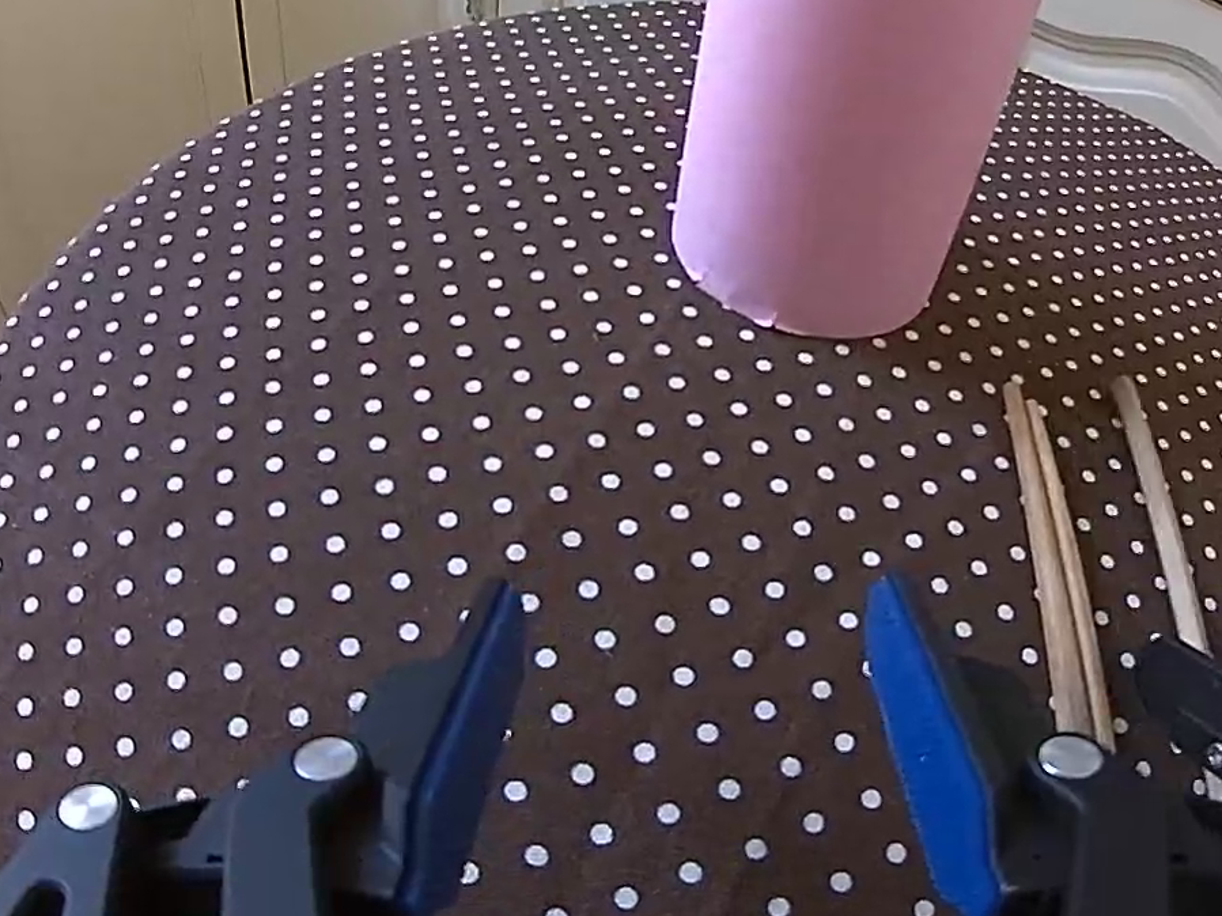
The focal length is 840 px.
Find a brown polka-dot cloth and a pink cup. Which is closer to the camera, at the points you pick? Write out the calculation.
Brown polka-dot cloth: at (393, 343), depth ≈ 19.8 cm
Pink cup: at (861, 55), depth ≈ 16.5 cm
Comparison: 16.5 < 19.8
Answer: pink cup
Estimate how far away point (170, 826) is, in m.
0.07
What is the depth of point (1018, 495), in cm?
19.5
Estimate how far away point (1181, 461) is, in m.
0.21
